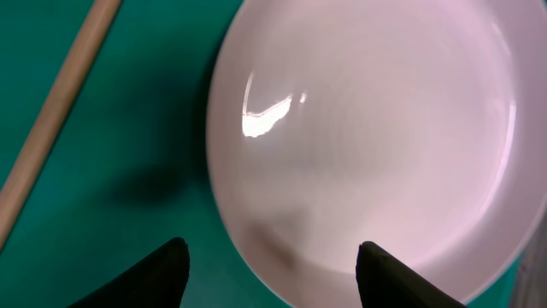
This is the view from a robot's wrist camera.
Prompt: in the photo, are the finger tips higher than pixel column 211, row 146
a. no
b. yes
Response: a

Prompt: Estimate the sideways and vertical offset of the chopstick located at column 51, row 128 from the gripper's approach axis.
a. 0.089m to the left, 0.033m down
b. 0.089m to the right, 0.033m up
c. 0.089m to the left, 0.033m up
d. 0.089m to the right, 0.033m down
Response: c

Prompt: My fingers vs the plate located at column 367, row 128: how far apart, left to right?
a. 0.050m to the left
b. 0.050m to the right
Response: b

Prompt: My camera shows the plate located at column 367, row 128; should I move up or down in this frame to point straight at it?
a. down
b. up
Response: b

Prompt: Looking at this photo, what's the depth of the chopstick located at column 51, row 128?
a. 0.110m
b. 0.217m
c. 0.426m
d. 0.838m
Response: a

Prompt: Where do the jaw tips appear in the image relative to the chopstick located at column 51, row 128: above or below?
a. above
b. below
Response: b

